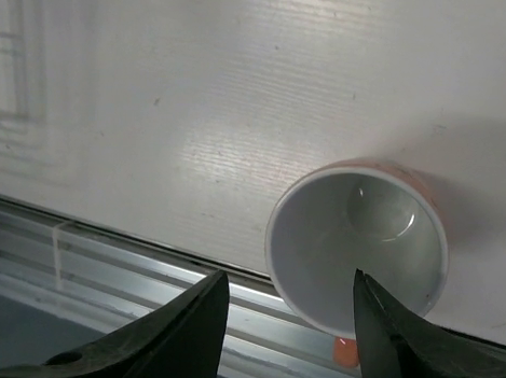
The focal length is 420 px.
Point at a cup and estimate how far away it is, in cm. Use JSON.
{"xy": [356, 213], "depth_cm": 28.1}
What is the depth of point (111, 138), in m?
0.330
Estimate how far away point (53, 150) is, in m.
0.351
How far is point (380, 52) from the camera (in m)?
0.254
